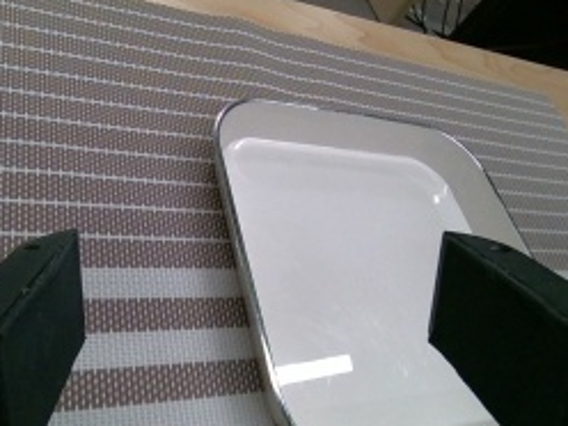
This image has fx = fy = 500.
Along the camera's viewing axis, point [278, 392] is 14.7 centimeters out.
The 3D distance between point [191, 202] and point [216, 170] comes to 1.6 centimeters.
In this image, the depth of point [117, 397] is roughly 14.0 centimeters.
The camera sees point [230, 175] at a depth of 20.9 centimeters.
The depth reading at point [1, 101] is 17.5 centimeters.
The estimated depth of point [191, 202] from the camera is 19.3 centimeters.
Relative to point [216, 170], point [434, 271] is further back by 4.4 centimeters.
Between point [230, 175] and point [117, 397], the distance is 10.2 centimeters.
